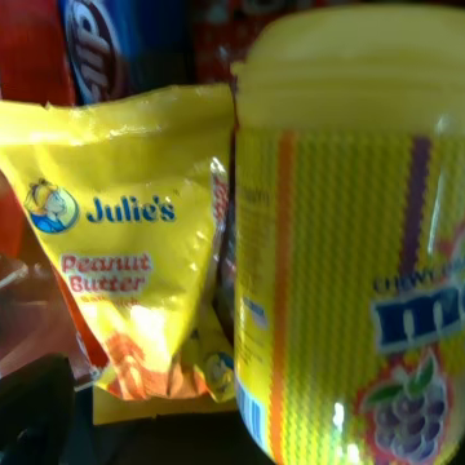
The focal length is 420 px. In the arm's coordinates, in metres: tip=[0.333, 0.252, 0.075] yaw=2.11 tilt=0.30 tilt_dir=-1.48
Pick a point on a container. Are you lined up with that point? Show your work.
Container: pixel (380, 84)
Where the gripper would land: (270, 384)
Gap right in the image ≈ 0.020 m
Gap up in the image ≈ 0.064 m
Image right, in the arm's axes = (cos(yaw), sin(yaw)) = (cos(2.11), sin(2.11)) = (-0.513, 0.858)
Image up, in the arm's axes = (-sin(yaw), cos(yaw)) = (-0.858, -0.513)
Move = gap right · image right + gap up · image up = 0.020 · (-0.513, 0.858) + 0.064 · (-0.858, -0.513) = (-0.065, -0.016) m
Goal = tip + move = (0.333, 0.252) + (-0.065, -0.016) = (0.268, 0.236) m
Distance to move = √((-0.065)² + (-0.016)²) = 0.067 m
Lined up (within 0.02 m)? 0.067 ≥ 0.02, so no
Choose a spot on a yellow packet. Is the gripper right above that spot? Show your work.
Yellow packet: pixel (113, 167)
Where the gripper would land: (270, 384)
Gap right in the image ≈ -0.044 m
Gap up in the image ≈ 0.046 m
Image right, in the arm's axes = (cos(yaw), sin(yaw)) = (cos(2.11), sin(2.11)) = (-0.513, 0.858)
Image up, in the arm's axes = (-sin(yaw), cos(yaw)) = (-0.858, -0.513)
Move = gap right · image right + gap up · image up = -0.044 · (-0.513, 0.858) + 0.046 · (-0.858, -0.513) = (-0.017, -0.061) m
Goal = tip + move = (0.333, 0.252) + (-0.017, -0.061) = (0.316, 0.191) m
Distance to move = √((-0.017)² + (-0.061)²) = 0.063 m
Lined up (within 0.02 m)? 0.063 ≥ 0.02, so no
